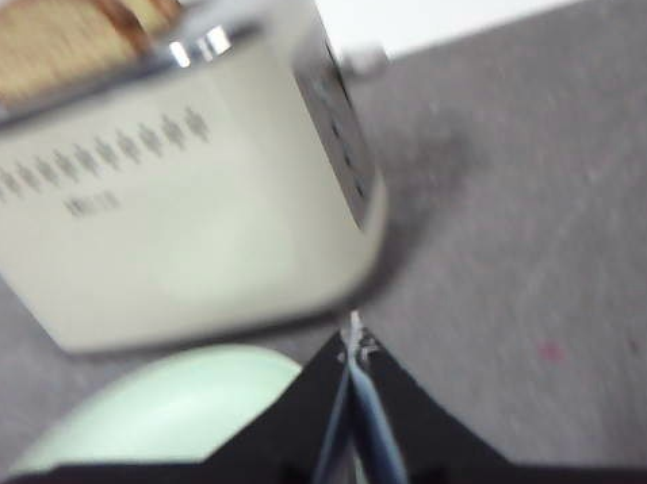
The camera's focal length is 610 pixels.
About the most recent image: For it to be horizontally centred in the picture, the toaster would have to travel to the right.
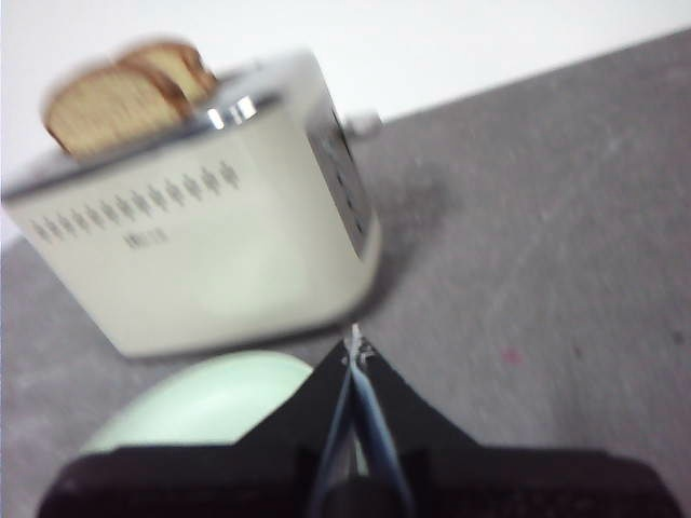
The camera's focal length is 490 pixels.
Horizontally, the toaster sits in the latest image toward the left.
